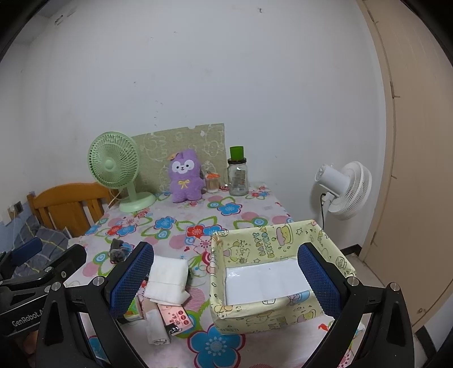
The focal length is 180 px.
Query: Which half of the photo should I crop off to keep the grey drawstring pouch, right or left?
Result: right
Query: Trimming the image from the bottom edge upward, which of the pink pack or the green fan seen at (x=119, y=170) stays visible longer?
Result: the green fan
Query: On a mirror-reversed display of this view, which side of the white floor fan seen at (x=344, y=190) would the purple plush toy show up on, left or right?
Result: right
Query: If someone looked at this image through the back of the sheet, on which side of the grey drawstring pouch would they see the purple plush toy, right or left?
Result: left
Query: Suppose a robot must pull the rolled pale cloth seen at (x=156, y=325), not push it, so it lines up with the image centre. Which side of the rolled pale cloth seen at (x=156, y=325) should the gripper hold, left or right?
Result: right
